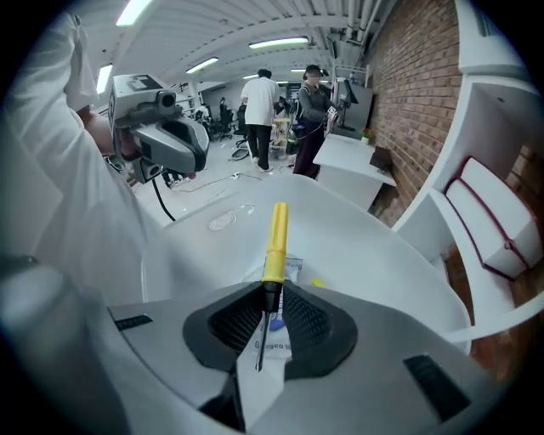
Could you figure out which of point (167, 188) and point (375, 130) is farther away?

point (167, 188)

Could you estimate how far point (191, 185) is from the camera? (in meters)

about 2.07 metres

Is point (218, 128) less than 8 metres away from where the picture was taken? Answer yes or no.

yes

Looking at this photo, what's the depth of point (361, 186)? (in meters)

about 0.81 metres

